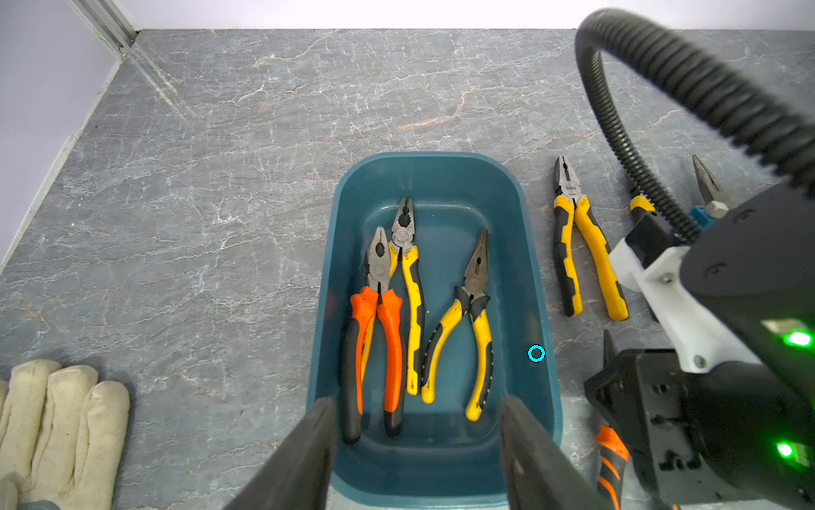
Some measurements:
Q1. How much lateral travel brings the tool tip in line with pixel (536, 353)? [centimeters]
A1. right by 9.2

